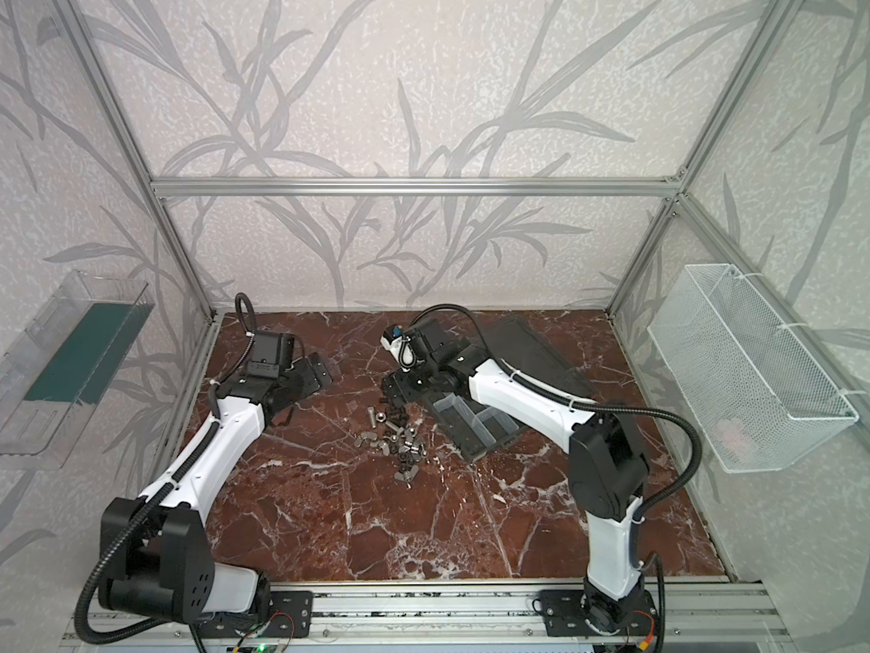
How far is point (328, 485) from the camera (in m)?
0.910
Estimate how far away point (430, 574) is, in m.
0.803
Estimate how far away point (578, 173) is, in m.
0.972
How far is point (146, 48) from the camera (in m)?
0.772
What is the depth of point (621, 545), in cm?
57.9
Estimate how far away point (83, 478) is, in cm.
79.2
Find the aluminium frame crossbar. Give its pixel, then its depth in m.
(184, 184), 0.962 m
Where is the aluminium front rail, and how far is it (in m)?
(335, 615), 0.766 m
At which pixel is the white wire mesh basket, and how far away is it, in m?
(774, 414), 0.615 m
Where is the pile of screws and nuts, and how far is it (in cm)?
(393, 436), 96.9 cm
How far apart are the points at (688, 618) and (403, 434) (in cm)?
62.0
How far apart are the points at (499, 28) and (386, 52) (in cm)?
20.7
